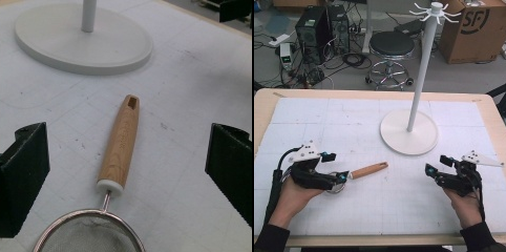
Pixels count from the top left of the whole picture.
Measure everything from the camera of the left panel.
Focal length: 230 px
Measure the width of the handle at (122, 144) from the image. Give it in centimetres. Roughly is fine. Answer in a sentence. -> The handle at (122, 144) is approximately 2 cm in width.
